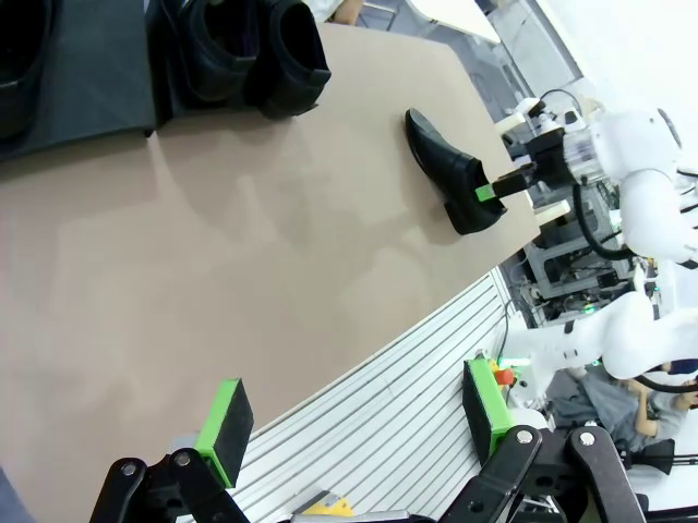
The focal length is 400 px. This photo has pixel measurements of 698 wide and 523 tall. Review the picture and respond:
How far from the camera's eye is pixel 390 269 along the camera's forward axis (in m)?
0.62

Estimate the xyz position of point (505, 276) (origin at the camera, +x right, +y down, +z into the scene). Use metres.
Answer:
(1.054, 0.058, 2.556)

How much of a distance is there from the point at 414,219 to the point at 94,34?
1.864ft

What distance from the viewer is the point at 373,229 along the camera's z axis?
619 mm

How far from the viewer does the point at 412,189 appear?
0.70 meters

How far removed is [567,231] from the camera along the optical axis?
2521mm

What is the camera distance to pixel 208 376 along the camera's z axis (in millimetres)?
412

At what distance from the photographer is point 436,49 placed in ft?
3.07

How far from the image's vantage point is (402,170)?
70.5 centimetres

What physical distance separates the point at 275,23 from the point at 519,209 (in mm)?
792

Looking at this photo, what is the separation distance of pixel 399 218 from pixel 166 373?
44.2 cm

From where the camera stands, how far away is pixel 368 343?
0.56 m

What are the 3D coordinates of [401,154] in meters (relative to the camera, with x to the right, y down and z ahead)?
(0.096, -0.211, 0.714)

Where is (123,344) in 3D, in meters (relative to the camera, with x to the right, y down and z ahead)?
(-0.237, 0.081, 0.363)

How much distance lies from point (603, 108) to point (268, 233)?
9.495ft

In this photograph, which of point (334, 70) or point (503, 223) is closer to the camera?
point (334, 70)

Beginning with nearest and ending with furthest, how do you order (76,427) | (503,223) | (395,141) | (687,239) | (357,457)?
1. (76,427)
2. (687,239)
3. (357,457)
4. (395,141)
5. (503,223)

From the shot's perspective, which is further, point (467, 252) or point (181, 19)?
point (467, 252)

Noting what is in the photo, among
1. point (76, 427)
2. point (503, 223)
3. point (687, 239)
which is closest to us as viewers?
point (76, 427)

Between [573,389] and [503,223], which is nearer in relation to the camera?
[503,223]

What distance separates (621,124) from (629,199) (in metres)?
0.11

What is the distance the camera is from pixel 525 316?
2.60 m

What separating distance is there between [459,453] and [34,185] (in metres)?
0.92
